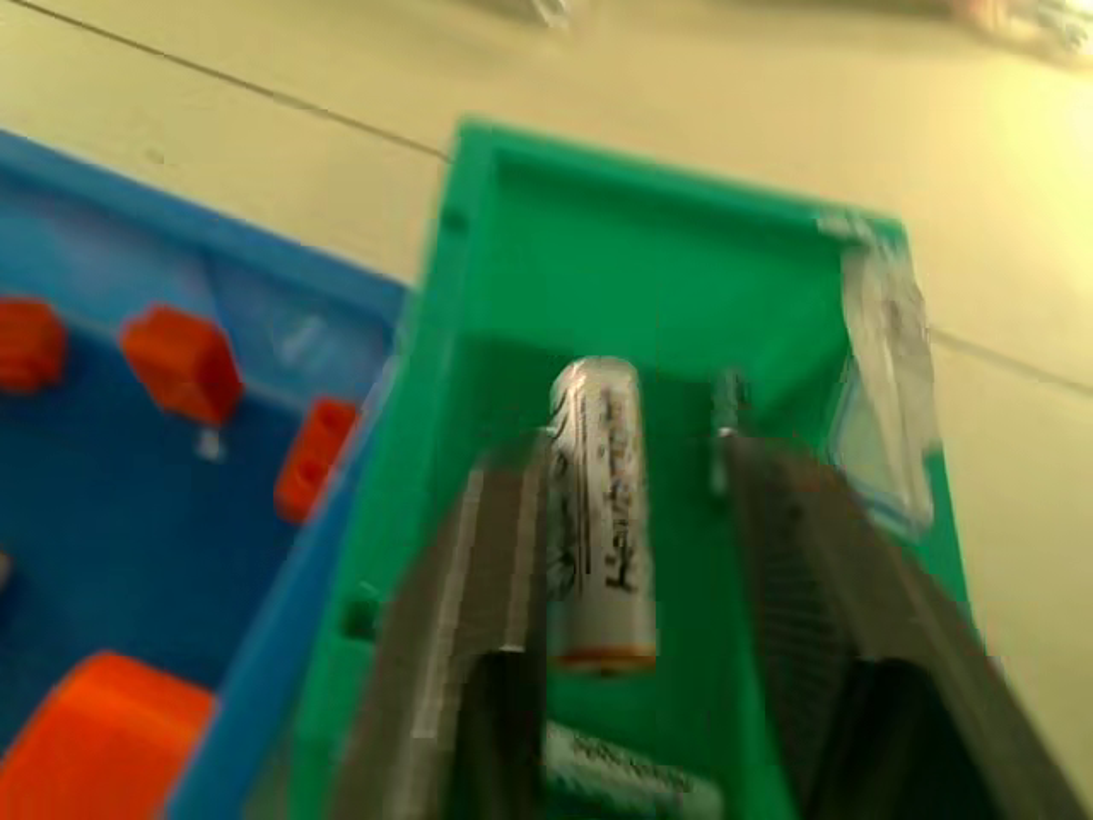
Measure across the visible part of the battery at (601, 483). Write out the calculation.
Physical span ≈ 5.1 cm
Edge pixels: (600, 357), (603, 673)
Span in the image = √((603 − 600)² + (673 − 357)²) = 316 px
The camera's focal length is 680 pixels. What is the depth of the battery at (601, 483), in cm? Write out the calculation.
Depth = focal length × physical span / span in the image = 680 × 5.1 / 316 = 11.0 cm
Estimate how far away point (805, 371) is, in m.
0.192
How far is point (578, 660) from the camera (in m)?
0.089
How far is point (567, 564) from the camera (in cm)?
9.7
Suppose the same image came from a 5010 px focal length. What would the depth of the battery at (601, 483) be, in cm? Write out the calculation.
Depth = focal length × physical span / span in the image = 5010 × 5.1 / 316 = 80.9 cm
